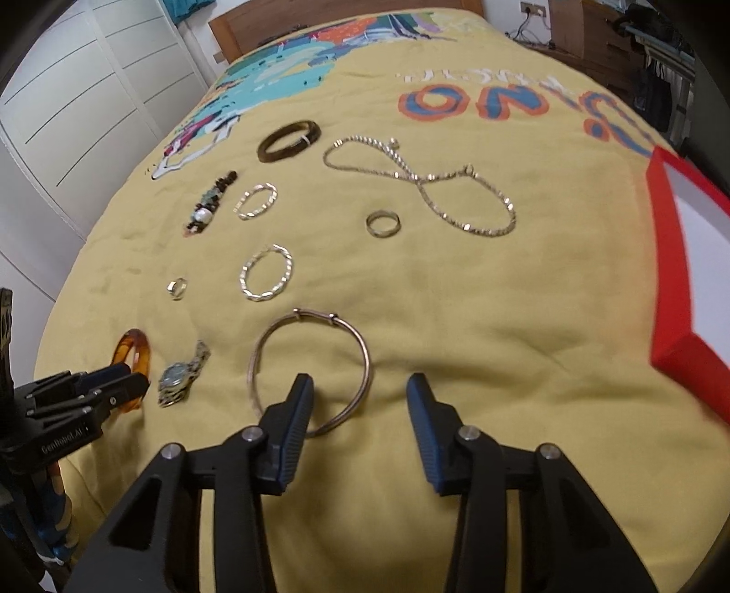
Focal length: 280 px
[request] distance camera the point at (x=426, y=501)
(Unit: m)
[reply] About 0.091 m from the camera.
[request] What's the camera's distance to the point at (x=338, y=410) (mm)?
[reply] About 122 mm from the camera.
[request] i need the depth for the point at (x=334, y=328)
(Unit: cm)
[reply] Somewhere near 14.0 cm.
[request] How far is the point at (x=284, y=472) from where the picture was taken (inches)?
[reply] 2.5 in or so.
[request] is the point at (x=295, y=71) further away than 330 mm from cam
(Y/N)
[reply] Y
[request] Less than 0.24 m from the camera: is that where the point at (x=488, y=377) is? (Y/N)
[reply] Y
